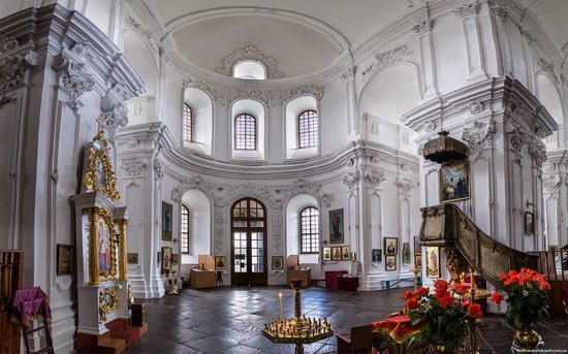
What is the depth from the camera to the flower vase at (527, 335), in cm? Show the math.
Edge pixels: (513, 338), (539, 337)
Physical span across the view: about 26.4 cm
Span in pixels = sqrt((539 - 513)^2 + (338 - 337)^2) = 26 px
Focal length: about 450 px
Depth = focal length * physical span / span in pixels = 450 * 26.4 / 26 = 456.9 cm
